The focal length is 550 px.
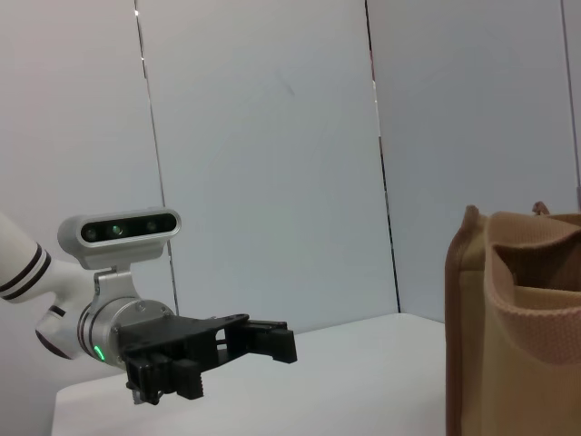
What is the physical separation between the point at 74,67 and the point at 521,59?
654 mm

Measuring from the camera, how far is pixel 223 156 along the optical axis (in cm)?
93.7

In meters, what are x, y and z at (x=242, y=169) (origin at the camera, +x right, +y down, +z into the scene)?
(-0.093, -0.086, 0.948)

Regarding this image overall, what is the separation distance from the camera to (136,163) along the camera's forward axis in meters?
0.892

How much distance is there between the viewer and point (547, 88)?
71.0cm

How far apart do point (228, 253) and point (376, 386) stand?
13.93 inches

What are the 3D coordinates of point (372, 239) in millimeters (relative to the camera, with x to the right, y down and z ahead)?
(143, 38, 1036)

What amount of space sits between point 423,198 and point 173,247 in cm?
43.4

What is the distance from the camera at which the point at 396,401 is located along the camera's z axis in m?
0.663

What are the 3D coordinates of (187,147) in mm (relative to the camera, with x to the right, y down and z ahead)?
(-182, -119, 916)

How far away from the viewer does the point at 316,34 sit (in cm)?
98.8

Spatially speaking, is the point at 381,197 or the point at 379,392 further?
the point at 381,197

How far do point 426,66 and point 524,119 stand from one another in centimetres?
21.5

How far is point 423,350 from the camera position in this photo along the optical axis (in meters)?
0.836

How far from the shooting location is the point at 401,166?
991mm

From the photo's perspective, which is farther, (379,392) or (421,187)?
(421,187)

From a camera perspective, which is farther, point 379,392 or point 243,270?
point 243,270

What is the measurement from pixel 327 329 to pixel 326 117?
0.386 meters

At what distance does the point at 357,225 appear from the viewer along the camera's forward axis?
102.5 centimetres

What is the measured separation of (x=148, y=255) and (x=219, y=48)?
21.28 inches

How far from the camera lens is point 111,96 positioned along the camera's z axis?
877 mm
